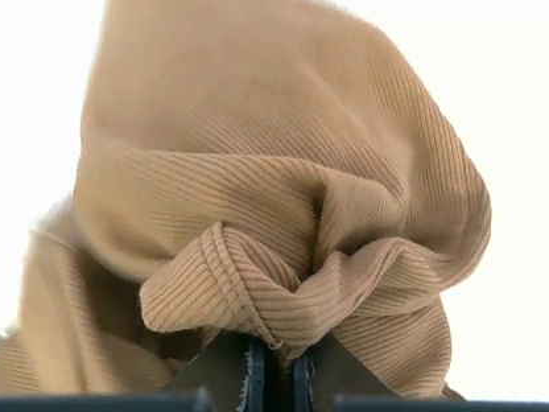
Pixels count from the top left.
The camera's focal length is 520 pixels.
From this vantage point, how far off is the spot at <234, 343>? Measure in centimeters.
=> It's 10.1cm away.
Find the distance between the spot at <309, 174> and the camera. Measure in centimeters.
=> The camera is 12.9cm from the spot at <309, 174>.
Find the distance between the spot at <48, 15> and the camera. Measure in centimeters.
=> Approximately 25.3cm.
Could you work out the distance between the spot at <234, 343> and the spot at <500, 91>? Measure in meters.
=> Roughly 0.220m in a straight line.
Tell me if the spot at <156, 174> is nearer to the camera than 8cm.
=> nope
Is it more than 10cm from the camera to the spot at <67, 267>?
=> yep
